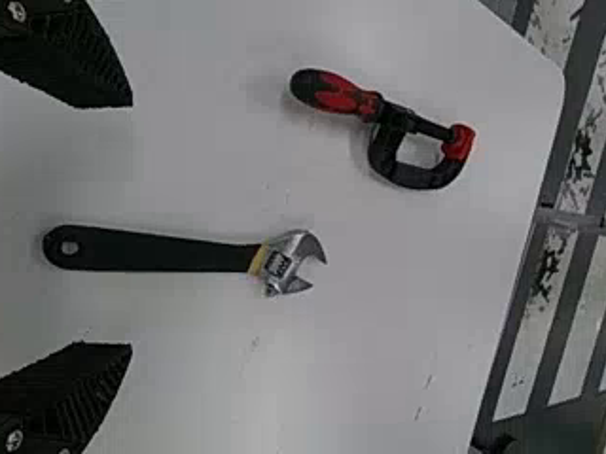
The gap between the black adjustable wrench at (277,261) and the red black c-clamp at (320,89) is 0.076 m.
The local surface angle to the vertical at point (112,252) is 88 degrees.
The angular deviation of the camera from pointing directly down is 38 degrees.
